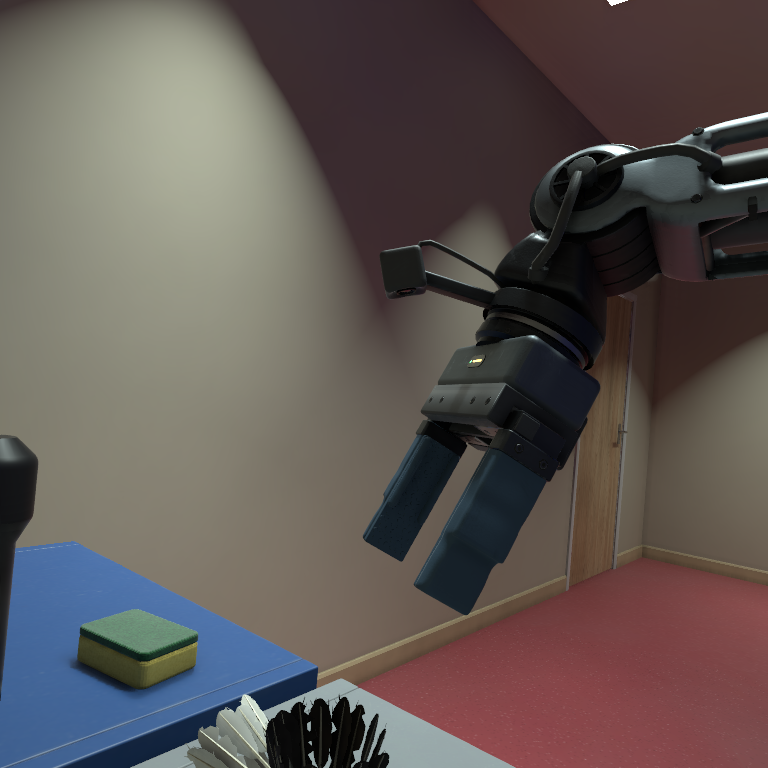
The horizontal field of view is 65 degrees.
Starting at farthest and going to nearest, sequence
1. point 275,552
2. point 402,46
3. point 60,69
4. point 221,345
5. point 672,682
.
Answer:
1. point 672,682
2. point 402,46
3. point 275,552
4. point 221,345
5. point 60,69

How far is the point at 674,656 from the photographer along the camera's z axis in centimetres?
292.7

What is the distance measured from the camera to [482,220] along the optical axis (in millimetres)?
2906

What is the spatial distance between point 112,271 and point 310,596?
4.220 feet

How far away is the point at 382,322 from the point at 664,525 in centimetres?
364.7

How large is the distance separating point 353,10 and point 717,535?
4.404 metres

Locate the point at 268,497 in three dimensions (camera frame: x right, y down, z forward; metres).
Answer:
(-0.381, 0.374, 2.001)

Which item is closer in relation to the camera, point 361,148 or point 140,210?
point 140,210

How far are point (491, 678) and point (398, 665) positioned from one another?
389mm

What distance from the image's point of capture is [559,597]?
3.703 m

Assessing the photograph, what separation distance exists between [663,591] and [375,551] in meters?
2.571

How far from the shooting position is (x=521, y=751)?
2004 mm

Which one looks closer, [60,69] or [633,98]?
[60,69]

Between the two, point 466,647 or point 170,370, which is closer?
point 170,370

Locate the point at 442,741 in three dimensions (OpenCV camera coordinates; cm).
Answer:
(4.6, 28.3, 48.0)

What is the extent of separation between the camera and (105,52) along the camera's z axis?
1531 millimetres

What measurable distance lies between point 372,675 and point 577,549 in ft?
6.705

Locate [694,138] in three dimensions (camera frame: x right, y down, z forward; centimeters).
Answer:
(16.4, -13.0, 32.1)

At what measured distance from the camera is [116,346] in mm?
1590

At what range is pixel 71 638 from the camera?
607 millimetres

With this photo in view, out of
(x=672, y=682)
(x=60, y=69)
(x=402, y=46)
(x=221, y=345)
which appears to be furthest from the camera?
(x=672, y=682)

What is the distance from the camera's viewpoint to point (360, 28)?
221.5cm

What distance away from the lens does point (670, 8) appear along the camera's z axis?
2.689 m
